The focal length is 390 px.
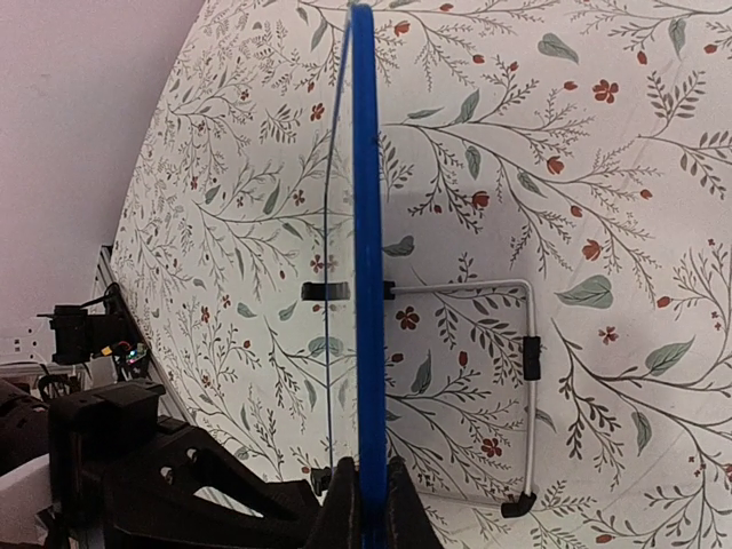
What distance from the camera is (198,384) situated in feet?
1.374

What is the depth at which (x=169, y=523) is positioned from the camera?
0.319ft

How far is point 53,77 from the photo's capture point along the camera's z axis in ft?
1.412

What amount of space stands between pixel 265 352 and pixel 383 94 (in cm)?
24.8

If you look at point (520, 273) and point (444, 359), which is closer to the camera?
point (520, 273)

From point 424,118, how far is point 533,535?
0.984 ft

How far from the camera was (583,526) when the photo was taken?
0.603ft

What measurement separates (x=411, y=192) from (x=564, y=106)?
4.75 inches

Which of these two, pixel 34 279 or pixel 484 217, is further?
pixel 34 279

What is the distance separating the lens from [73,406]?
0.100 meters

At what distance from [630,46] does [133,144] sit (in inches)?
29.25

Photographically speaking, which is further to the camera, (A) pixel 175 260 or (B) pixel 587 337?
(A) pixel 175 260

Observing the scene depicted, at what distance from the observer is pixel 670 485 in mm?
157

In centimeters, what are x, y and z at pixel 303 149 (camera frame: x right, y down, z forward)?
(-5.7, -11.0, 33.2)

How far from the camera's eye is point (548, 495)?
0.200 meters

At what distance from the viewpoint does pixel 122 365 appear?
0.531 meters

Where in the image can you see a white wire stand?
(527,366)

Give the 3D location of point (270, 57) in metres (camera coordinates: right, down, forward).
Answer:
(-0.107, -0.235, 0.374)
